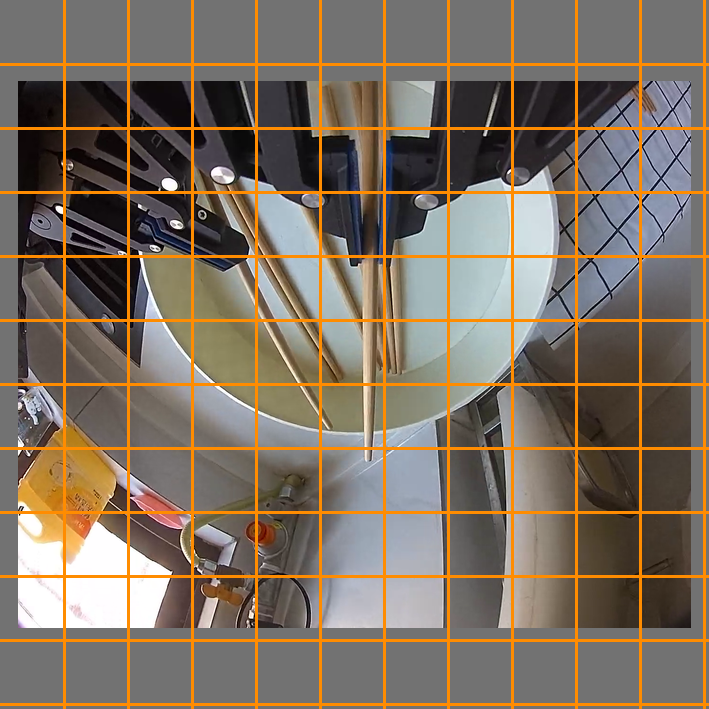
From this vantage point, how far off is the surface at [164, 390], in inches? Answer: ~15.2 inches.
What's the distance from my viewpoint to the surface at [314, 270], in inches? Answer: ~8.6 inches.
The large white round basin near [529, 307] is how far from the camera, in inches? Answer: ~6.3 inches.
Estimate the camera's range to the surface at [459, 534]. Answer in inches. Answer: ~7.0 inches.
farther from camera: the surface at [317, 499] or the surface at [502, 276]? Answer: The surface at [317, 499].
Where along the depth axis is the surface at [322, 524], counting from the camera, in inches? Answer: ~13.6 inches.
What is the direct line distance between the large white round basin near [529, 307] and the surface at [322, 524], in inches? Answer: ~13.9 inches.
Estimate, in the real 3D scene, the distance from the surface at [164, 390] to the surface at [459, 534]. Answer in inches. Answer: ~17.1 inches.
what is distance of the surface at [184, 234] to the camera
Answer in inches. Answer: ~4.7 inches.
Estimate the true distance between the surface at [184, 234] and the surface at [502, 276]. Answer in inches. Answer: ~8.4 inches.
